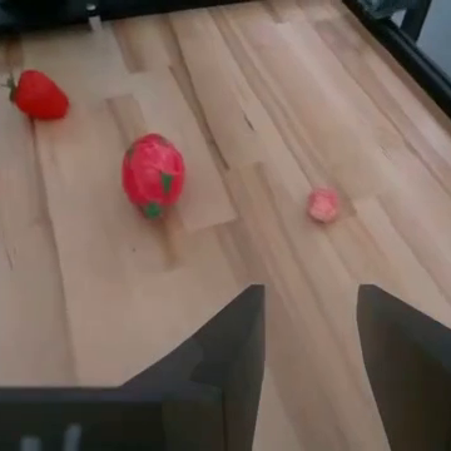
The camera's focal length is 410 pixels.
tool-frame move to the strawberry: 21.9 cm to the left; 4.0 cm up; 27.2 cm forward
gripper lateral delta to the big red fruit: 10.1 cm to the left
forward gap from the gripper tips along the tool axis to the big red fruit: 19.0 cm
